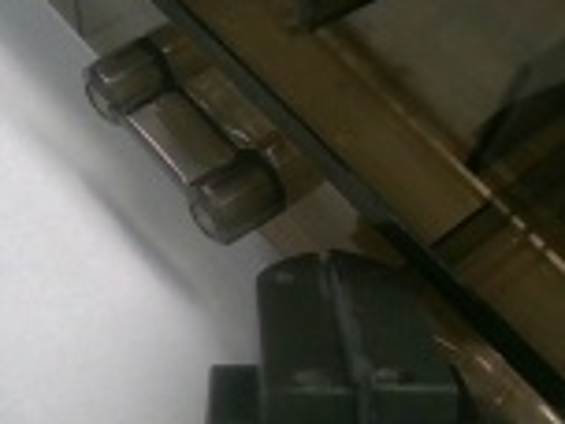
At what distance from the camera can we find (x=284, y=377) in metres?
0.075

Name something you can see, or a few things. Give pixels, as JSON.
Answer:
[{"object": "clear bar handle", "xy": [183, 143]}]

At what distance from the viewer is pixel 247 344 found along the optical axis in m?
0.118

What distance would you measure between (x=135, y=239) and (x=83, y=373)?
0.076 feet

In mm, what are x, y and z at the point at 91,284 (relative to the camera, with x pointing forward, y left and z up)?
(122, 29, -11)

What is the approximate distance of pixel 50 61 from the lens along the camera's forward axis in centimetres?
14.3

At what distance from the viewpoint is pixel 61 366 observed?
0.376 feet

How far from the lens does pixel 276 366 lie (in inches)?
3.03

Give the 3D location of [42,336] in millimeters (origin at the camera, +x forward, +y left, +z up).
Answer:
(117, 35, -18)

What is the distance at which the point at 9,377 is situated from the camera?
0.371ft

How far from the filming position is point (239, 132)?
3.97 inches

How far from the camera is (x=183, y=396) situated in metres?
0.114

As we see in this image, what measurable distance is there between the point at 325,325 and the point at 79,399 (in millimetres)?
46
